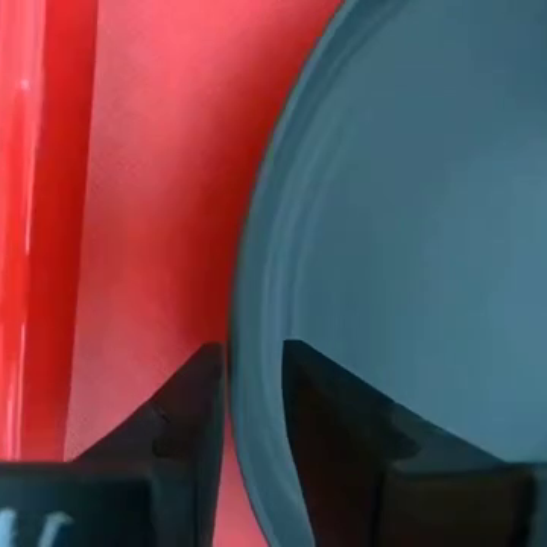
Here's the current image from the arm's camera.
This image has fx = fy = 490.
> distance from fingertips to the matte black round plate at (462, 245)?
A) 9 centimetres
B) 18 centimetres
C) 5 centimetres
D) 2 centimetres
A
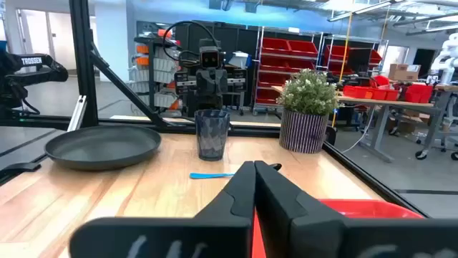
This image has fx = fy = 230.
> distance from fingertips to the cup at (212, 119)?
A) 43 centimetres
B) 82 centimetres
C) 22 centimetres
D) 156 centimetres
A
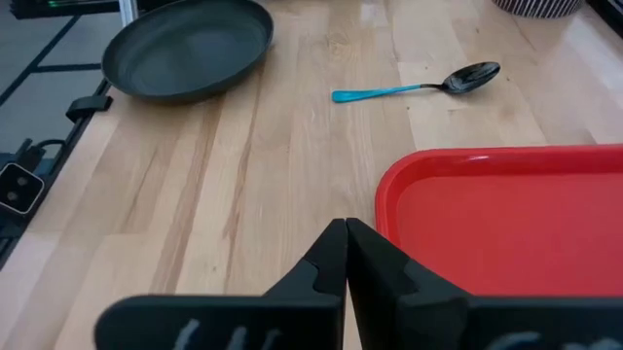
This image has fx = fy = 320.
> distance from fingertips to the spoon at (472, 76)?
A) 35 centimetres
B) 60 centimetres
C) 104 centimetres
D) 20 centimetres
A
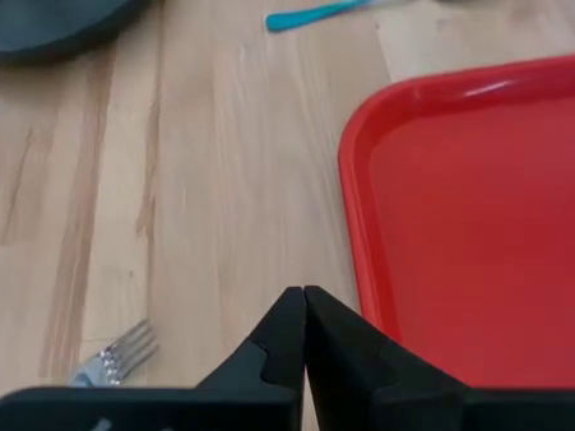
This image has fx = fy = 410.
> distance from fingertips to the fork at (110, 365)?
A) 31 centimetres
B) 19 centimetres
B
